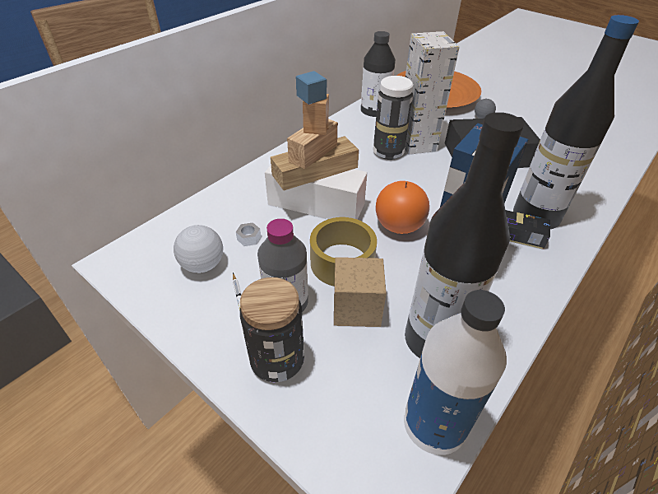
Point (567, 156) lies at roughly 24.2 inches from the camera.
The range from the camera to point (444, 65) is 29.2 inches.
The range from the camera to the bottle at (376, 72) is 35.0 inches.
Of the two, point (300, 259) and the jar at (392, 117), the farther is the jar at (392, 117).
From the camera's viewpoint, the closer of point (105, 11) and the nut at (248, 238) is the nut at (248, 238).
